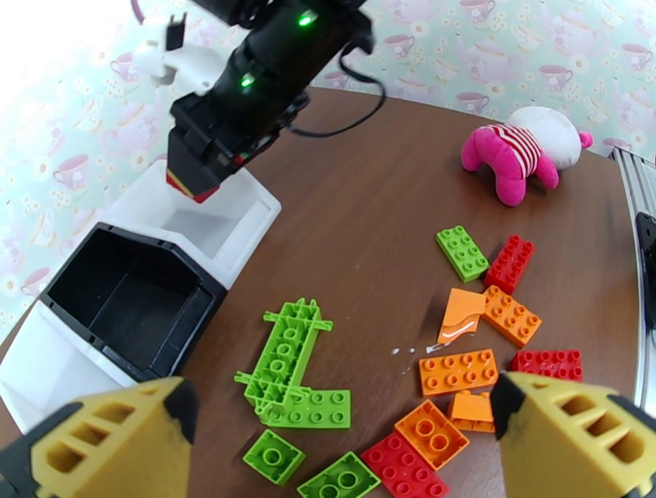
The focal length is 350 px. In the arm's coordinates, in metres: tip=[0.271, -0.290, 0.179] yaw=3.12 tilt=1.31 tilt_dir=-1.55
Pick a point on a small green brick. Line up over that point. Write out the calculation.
Small green brick: pixel (466, 256)
Where the gripper would land: (371, 470)
Offset right in the picture ≈ 0.108 m
Offset up in the picture ≈ 0.193 m
Picture right, in the arm's axes = (cos(yaw), sin(yaw)) = (cos(3.12), sin(3.12)) = (-1.000, 0.022)
Picture up, in the arm's axes = (-sin(yaw), cos(yaw)) = (-0.022, -1.000)
Move = offset right · picture right + offset up · picture up = 0.108 · (-1.000, 0.022) + 0.193 · (-0.022, -1.000) = (-0.112, -0.191) m
Goal = tip + move = (0.271, -0.290) + (-0.112, -0.191) = (0.159, -0.481) m
Distance to move = √((-0.112)² + (-0.191)²) = 0.221 m
Lined up to begin with (within 0.02 m)? 0.221 ≥ 0.02, so no
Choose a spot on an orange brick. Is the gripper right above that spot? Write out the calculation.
Orange brick: pixel (426, 429)
Where the gripper would land: (371, 470)
Offset right in the picture ≈ 0.040 m
Offset up in the picture ≈ 0.029 m
Picture right, in the arm's axes = (cos(yaw), sin(yaw)) = (cos(3.12), sin(3.12)) = (-1.000, 0.022)
Picture up, in the arm's axes = (-sin(yaw), cos(yaw)) = (-0.022, -1.000)
Move = offset right · picture right + offset up · picture up = 0.040 · (-1.000, 0.022) + 0.029 · (-0.022, -1.000) = (-0.041, -0.028) m
Goal = tip + move = (0.271, -0.290) + (-0.041, -0.028) = (0.230, -0.318) m
Distance to move = √((-0.041)² + (-0.028)²) = 0.050 m
Lined up (within 0.02 m)? 0.050 ≥ 0.02, so no
